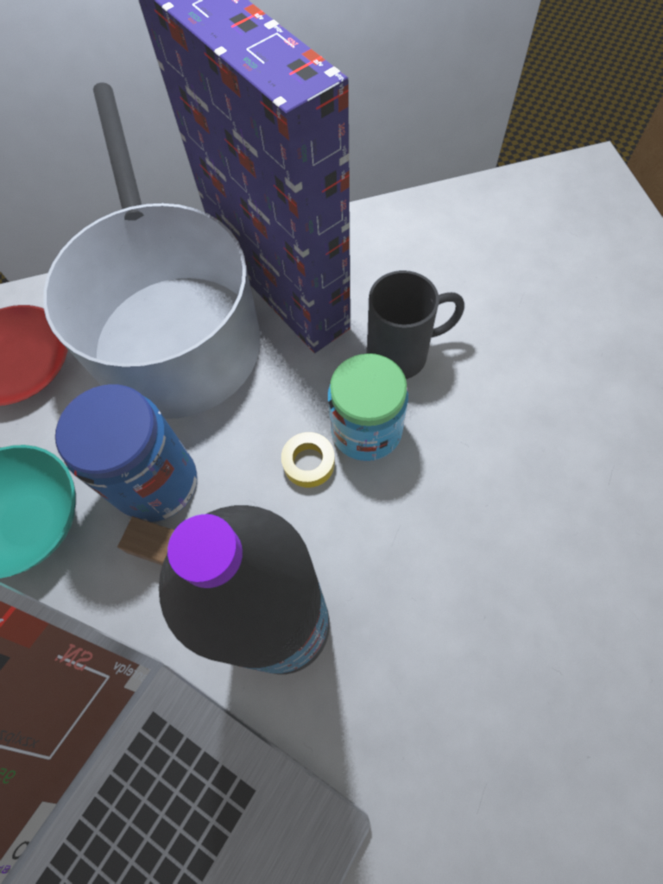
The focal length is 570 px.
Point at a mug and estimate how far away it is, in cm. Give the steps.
Location: (407, 307)
Opposite edges: (369, 294), (433, 337)
Apparent size = √((433 - 369)² + (337 - 294)²) = 77 px
Physical size ≈ 7.8 cm
Distance = focal length × physical size / apparent size = 570 × 7.8 / 77 = 57.7 cm
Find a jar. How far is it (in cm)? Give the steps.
Location: (367, 407)
Opposite edges: (329, 407), (406, 407)
Apparent size = 406 - 329 = 77 px
Physical size ≈ 7.2 cm
Distance = focal length × physical size / apparent size = 570 × 7.2 / 77 = 53.3 cm
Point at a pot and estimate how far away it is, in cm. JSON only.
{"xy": [154, 295], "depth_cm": 69.0}
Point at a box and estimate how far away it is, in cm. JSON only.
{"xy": [265, 151], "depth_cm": 44.0}
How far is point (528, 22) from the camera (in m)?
0.882
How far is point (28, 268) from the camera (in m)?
1.043
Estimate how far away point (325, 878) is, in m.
0.444
